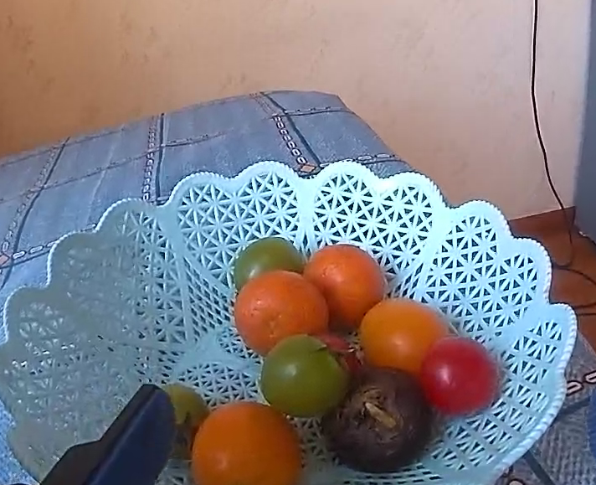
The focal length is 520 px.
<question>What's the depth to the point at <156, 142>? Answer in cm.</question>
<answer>49.7cm.</answer>
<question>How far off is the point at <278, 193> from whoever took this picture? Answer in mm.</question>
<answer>278mm.</answer>
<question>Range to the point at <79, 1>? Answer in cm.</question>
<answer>100.1cm.</answer>
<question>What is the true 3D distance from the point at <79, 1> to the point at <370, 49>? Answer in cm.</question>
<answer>70.2cm.</answer>
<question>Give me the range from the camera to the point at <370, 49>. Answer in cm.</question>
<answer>117.7cm.</answer>
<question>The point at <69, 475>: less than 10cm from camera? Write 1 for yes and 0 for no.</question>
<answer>1</answer>
